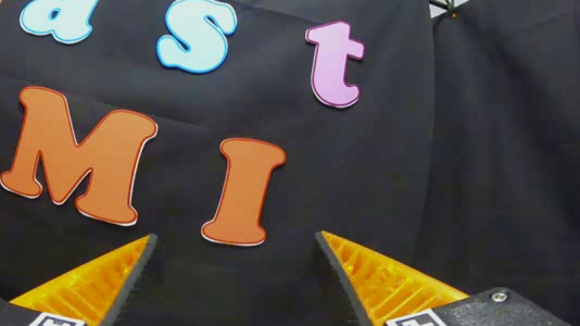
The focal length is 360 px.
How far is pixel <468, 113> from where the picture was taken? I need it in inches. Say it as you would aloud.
thirty-five inches

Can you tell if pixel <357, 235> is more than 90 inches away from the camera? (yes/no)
no

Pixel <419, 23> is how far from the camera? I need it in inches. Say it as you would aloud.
forty inches

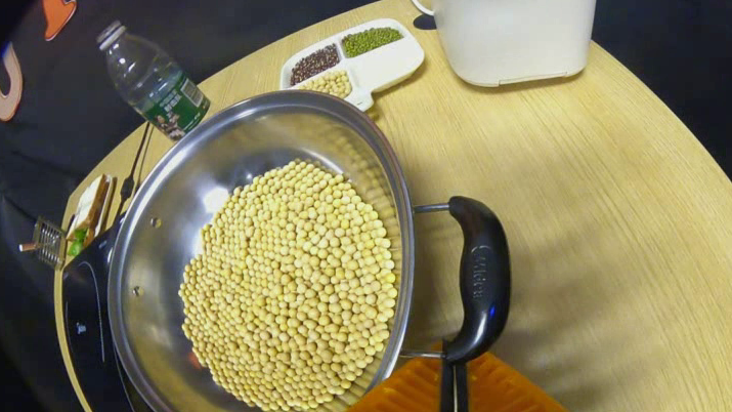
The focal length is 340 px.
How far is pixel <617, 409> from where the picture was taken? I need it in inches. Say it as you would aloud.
four inches

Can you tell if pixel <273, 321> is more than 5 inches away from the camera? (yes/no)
yes

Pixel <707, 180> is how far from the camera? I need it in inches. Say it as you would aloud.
five inches

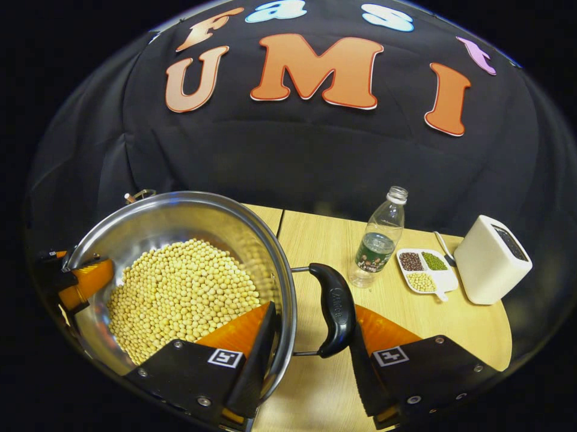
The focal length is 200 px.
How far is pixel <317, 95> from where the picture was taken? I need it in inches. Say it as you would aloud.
seventeen inches

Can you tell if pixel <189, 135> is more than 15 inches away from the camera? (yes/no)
yes

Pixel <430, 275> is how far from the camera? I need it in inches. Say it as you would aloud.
thirteen inches

